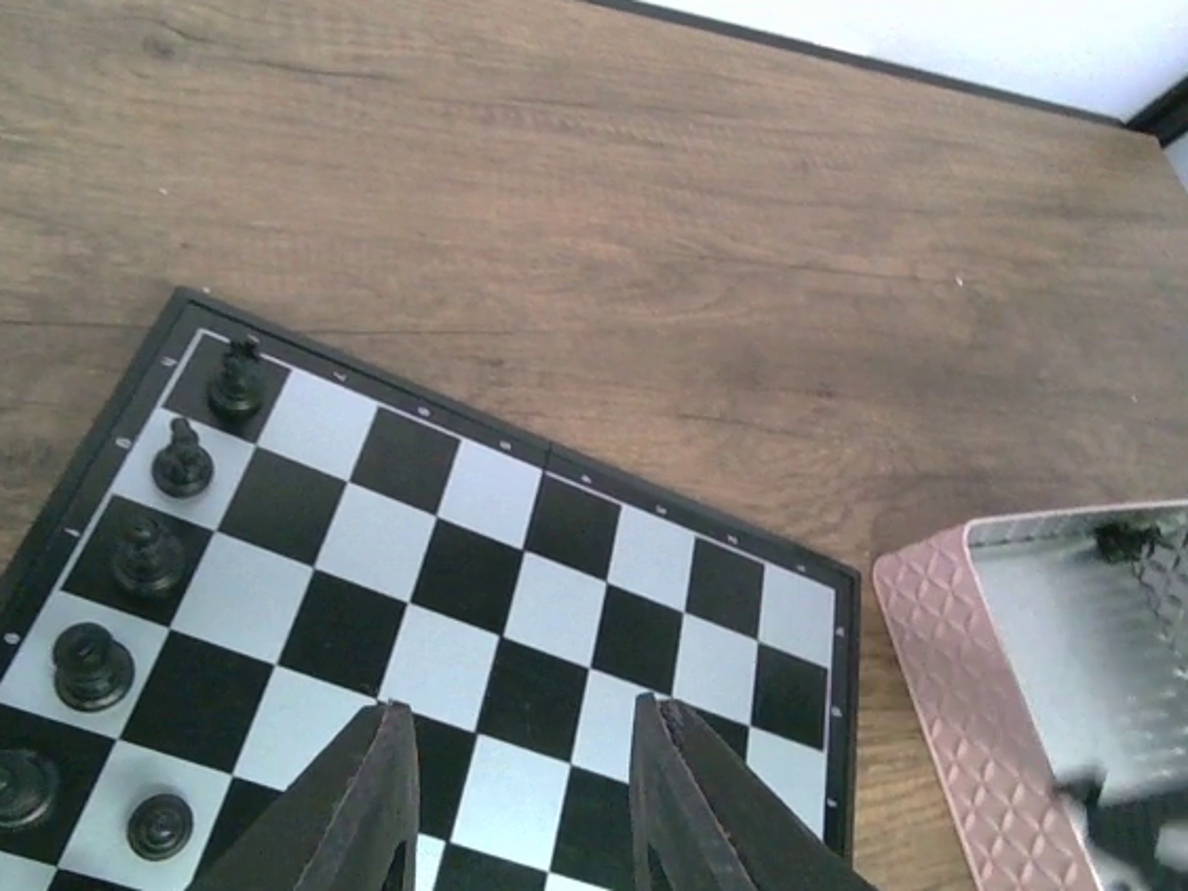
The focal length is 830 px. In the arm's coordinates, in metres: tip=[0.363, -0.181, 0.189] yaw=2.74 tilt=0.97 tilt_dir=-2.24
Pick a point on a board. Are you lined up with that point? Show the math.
Board: pixel (389, 543)
Going straight down, the gripper lands at: (307, 831)
Gap right in the picture ≈ 0.015 m
Gap up in the picture ≈ 0.086 m
Picture right, in the arm's axes = (cos(yaw), sin(yaw)) = (cos(2.74), sin(2.74)) = (-0.920, 0.391)
Picture up, in the arm's axes = (-sin(yaw), cos(yaw)) = (-0.391, -0.920)
Move = gap right × picture right + gap up × picture up = 0.015 × (-0.920, 0.391) + 0.086 × (-0.391, -0.920) = (-0.047, -0.073) m
Target = tip + move = (0.363, -0.181) + (-0.047, -0.073) = (0.316, -0.254) m
Length of the move = √((-0.047)² + (-0.073)²) = 0.087 m
Lined up (within 0.02 m)? 0.087 ≥ 0.02, so no
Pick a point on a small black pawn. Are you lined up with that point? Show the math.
Small black pawn: pixel (182, 465)
Going straight down, the gripper lands at: (307, 831)
Gap right in the picture ≈ -0.051 m
Gap up in the picture ≈ 0.092 m
Picture right, in the arm's axes = (cos(yaw), sin(yaw)) = (cos(2.74), sin(2.74)) = (-0.920, 0.391)
Picture up, in the arm's axes = (-sin(yaw), cos(yaw)) = (-0.391, -0.920)
Move = gap right × picture right + gap up × picture up = -0.051 × (-0.920, 0.391) + 0.092 × (-0.391, -0.920) = (0.011, -0.105) m
Target = tip + move = (0.363, -0.181) + (0.011, -0.105) = (0.374, -0.286) m
Length of the move = √(0.011² + (-0.105)²) = 0.106 m
Lined up (within 0.02 m)? 0.106 ≥ 0.02, so no
